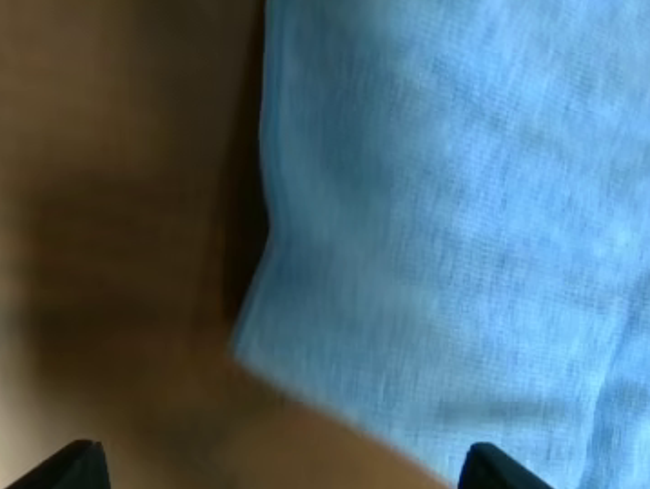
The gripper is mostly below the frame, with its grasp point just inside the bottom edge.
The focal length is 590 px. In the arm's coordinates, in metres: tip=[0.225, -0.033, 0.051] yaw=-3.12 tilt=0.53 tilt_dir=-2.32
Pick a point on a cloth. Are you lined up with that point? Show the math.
Cloth: pixel (554, 284)
Where the gripper would land: (180, 372)
Gap right in the image ≈ 0.121 m
Gap up in the image ≈ 0.020 m
Image right, in the arm's axes = (cos(yaw), sin(yaw)) = (cos(-3.12), sin(-3.12)) = (-1.000, -0.022)
Image up, in the arm's axes = (-sin(yaw), cos(yaw)) = (0.022, -1.000)
Move = gap right · image right + gap up · image up = 0.121 · (-1.000, -0.022) + 0.020 · (0.022, -1.000) = (-0.121, -0.023) m
Target = tip + move = (0.225, -0.033) + (-0.121, -0.023) = (0.104, -0.056) m
Length of the move = √((-0.121)² + (-0.023)²) = 0.123 m
Lined up (within 0.02 m)? 0.123 ≥ 0.02, so no
